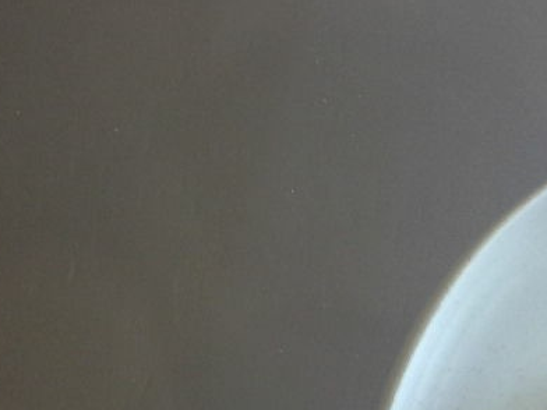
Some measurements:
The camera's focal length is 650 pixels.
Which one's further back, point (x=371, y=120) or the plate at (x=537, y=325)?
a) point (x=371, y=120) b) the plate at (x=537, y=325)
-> a
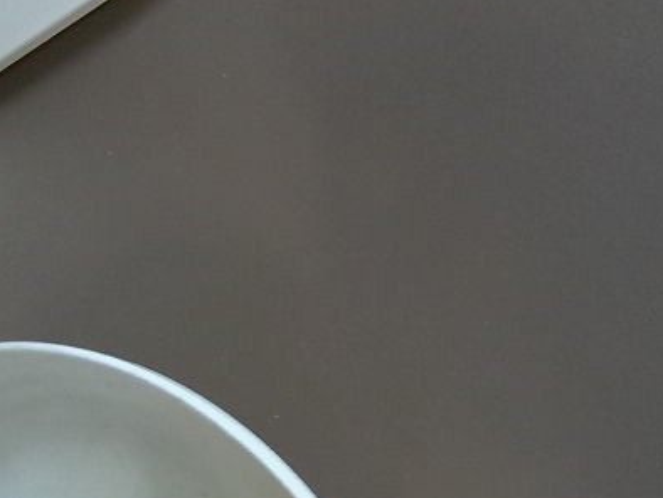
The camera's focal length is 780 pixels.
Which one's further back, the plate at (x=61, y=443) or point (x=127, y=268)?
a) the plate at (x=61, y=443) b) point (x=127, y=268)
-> b
